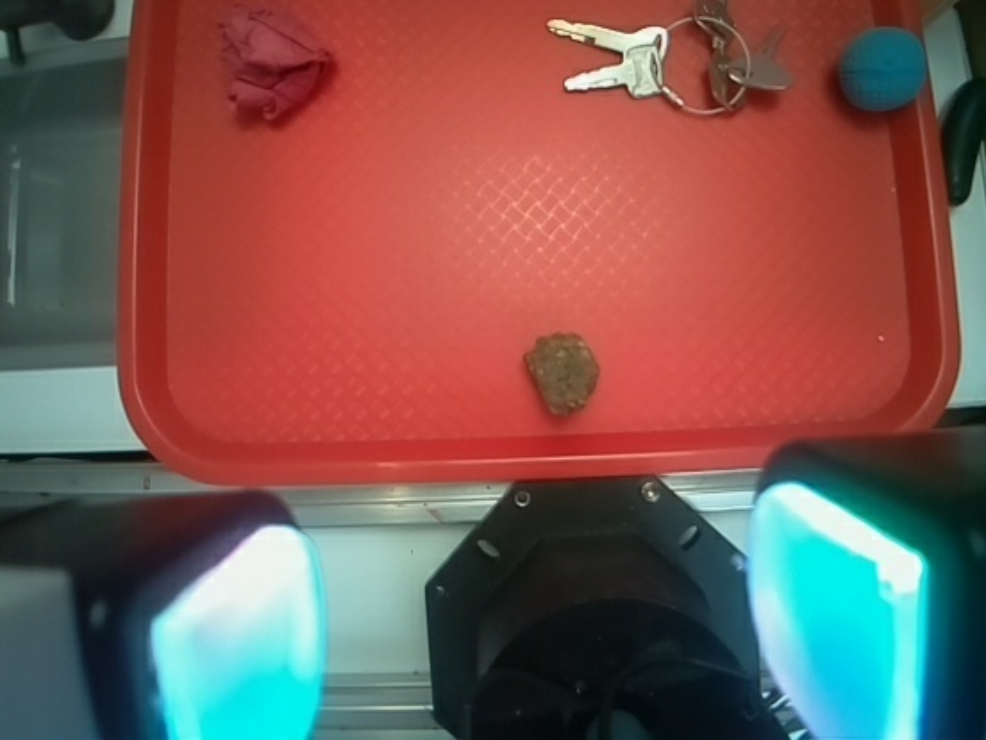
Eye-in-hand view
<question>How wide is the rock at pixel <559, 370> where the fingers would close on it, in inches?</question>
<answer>1.3 in</answer>
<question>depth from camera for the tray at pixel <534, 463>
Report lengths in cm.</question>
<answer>27.4 cm, roughly.</answer>
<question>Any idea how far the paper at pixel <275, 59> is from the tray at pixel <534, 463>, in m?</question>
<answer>approx 0.232 m</answer>
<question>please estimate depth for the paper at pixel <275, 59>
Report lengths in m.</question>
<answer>0.281 m.</answer>
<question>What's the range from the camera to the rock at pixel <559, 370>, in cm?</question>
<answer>The rock at pixel <559, 370> sits about 26.7 cm away.</answer>
